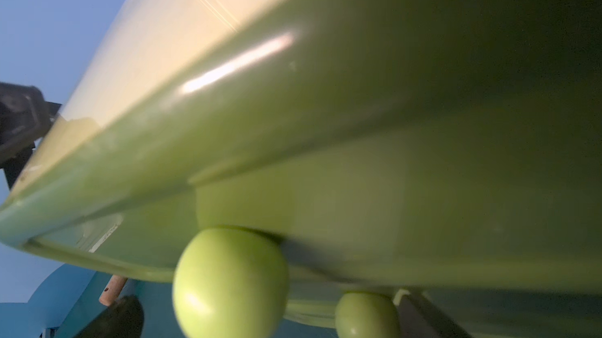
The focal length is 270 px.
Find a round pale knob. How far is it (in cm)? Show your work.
Location: (231, 279)
Opposite edges: (173, 283), (285, 302)
Apparent size = √((285 - 173)² + (302 - 283)²) = 114 px
Physical size ≈ 2.3 cm
Depth = focal length × physical size / apparent size = 270 × 2.3 / 114 = 5.4 cm
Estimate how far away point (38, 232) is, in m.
0.086
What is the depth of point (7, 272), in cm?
51.4
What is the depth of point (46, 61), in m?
0.466
